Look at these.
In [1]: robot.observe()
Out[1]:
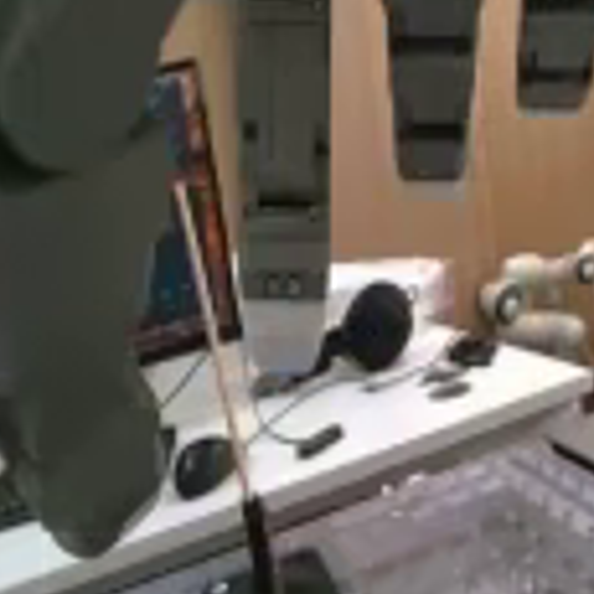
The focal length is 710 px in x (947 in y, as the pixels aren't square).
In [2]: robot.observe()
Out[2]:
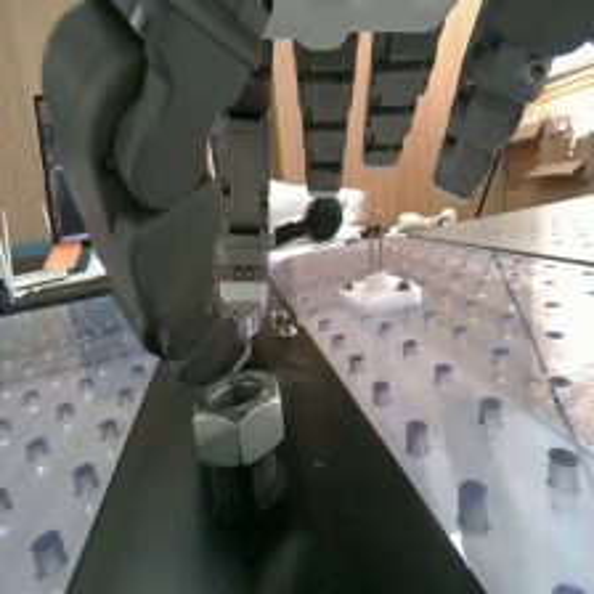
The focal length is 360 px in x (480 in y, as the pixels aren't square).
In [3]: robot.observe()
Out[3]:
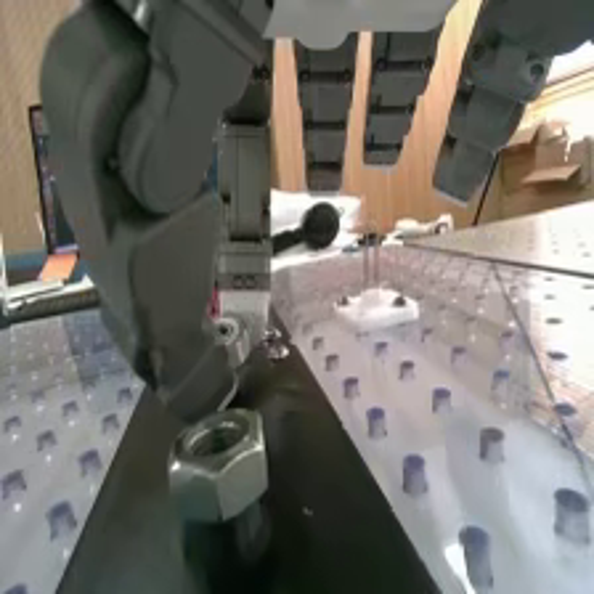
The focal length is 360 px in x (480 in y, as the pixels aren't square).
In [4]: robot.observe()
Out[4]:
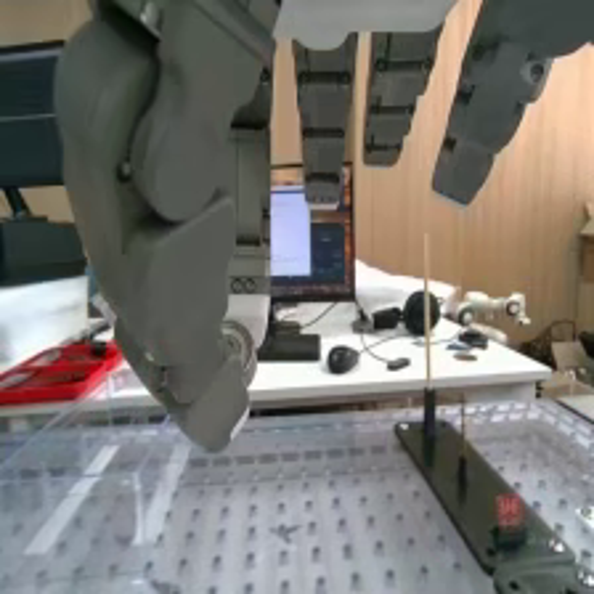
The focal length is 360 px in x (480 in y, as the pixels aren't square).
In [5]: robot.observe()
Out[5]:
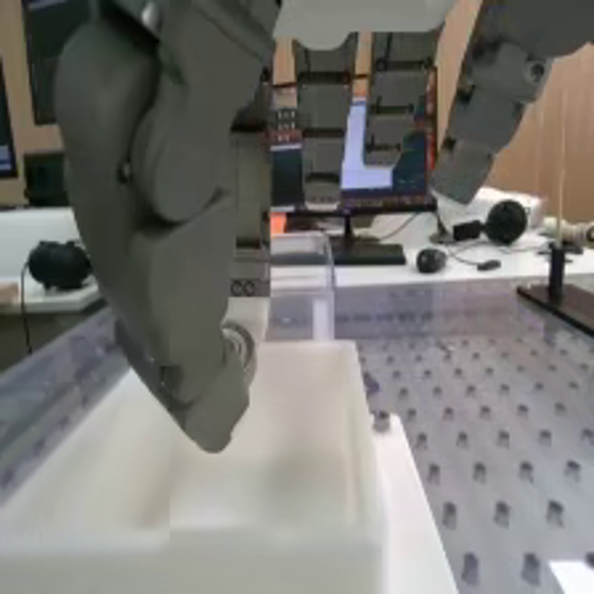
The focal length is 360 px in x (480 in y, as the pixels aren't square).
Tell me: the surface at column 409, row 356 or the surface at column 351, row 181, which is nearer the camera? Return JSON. {"result": "surface at column 409, row 356"}
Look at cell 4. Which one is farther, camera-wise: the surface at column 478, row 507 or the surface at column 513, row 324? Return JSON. {"result": "surface at column 513, row 324"}
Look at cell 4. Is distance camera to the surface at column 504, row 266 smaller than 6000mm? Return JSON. {"result": true}
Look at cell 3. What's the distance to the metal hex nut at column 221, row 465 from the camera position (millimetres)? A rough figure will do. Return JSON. {"result_mm": 66}
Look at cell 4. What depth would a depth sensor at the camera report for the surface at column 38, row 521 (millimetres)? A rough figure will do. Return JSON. {"result_mm": 304}
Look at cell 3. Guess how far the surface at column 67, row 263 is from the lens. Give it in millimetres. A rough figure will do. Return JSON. {"result_mm": 941}
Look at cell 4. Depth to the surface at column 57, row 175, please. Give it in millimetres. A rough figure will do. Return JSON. {"result_mm": 1094}
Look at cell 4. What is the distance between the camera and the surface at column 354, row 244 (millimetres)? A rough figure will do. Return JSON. {"result_mm": 1092}
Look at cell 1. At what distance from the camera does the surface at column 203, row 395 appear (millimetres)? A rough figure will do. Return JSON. {"result_mm": 1206}
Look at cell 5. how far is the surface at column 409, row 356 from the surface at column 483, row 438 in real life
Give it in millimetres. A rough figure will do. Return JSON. {"result_mm": 103}
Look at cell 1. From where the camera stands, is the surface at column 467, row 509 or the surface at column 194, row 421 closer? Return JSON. {"result": "surface at column 467, row 509"}
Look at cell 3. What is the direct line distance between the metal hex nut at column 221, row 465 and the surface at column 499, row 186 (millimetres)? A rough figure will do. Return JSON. {"result_mm": 3529}
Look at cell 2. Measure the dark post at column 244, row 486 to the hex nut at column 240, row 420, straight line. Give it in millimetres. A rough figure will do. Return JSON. {"result_mm": 12}
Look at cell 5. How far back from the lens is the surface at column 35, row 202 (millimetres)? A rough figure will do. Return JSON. {"result_mm": 1161}
